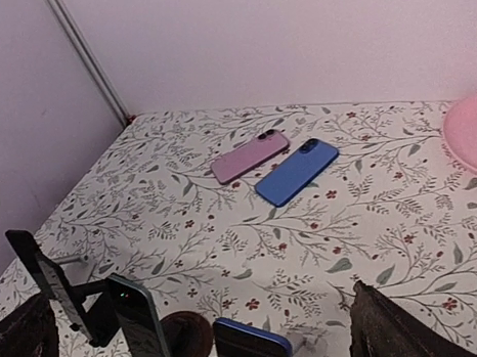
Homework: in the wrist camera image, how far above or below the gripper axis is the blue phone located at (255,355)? down by 6.8 inches
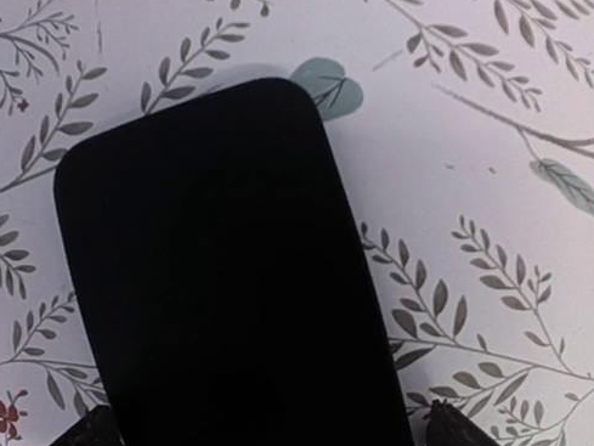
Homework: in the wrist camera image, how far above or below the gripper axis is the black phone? up by 1.1 inches
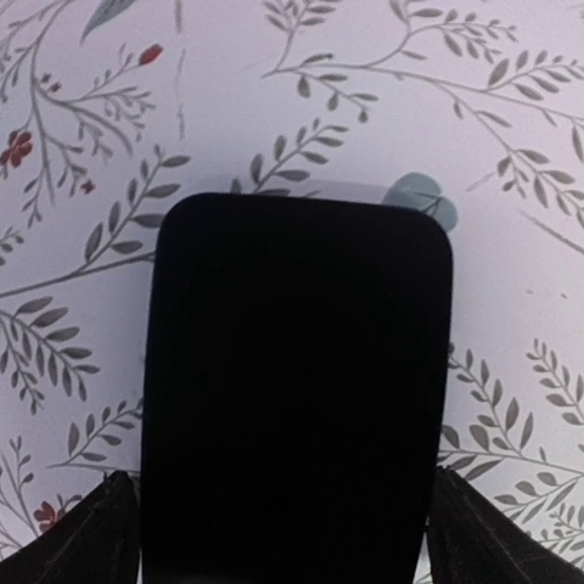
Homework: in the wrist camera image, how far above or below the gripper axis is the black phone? up by 1.4 inches
